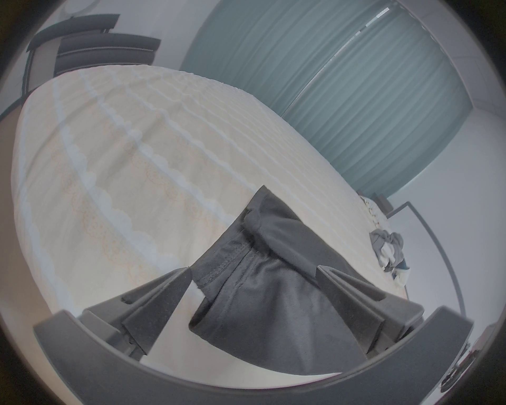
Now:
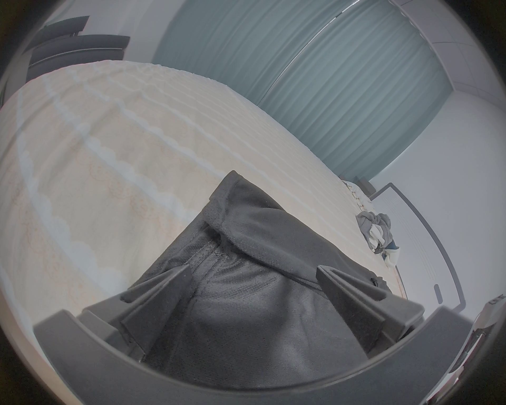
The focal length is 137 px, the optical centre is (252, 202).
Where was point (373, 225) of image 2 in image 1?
[385, 244]
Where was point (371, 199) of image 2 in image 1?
[388, 217]
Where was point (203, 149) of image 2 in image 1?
[237, 163]
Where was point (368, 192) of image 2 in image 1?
[385, 210]
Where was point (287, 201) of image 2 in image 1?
[305, 214]
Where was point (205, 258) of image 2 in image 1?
[240, 253]
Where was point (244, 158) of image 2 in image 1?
[270, 172]
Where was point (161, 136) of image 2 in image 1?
[204, 149]
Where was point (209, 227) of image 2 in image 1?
[245, 230]
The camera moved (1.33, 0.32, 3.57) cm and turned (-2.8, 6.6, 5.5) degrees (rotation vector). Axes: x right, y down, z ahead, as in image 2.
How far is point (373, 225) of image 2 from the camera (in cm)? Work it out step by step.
In image 1: (385, 244)
Lens distortion: too large to triangulate
Depth ≈ 49.2 cm
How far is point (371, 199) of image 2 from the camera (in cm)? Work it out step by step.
In image 1: (388, 217)
Lens distortion: too large to triangulate
Depth ≈ 129.7 cm
